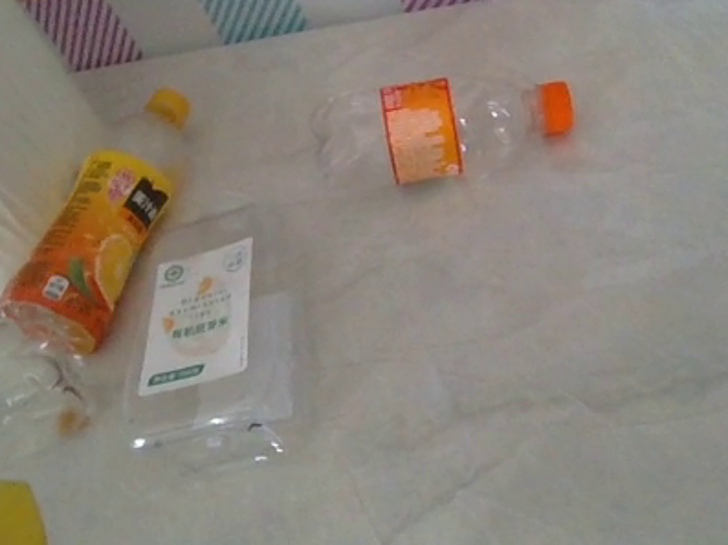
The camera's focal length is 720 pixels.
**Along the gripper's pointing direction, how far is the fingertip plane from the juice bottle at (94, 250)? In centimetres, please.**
Estimated 33.0 centimetres.

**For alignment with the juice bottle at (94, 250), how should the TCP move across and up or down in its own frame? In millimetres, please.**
The in-plane displacement from the gripper axis to the juice bottle at (94, 250) amounts to 186 millimetres to the left and 129 millimetres down.

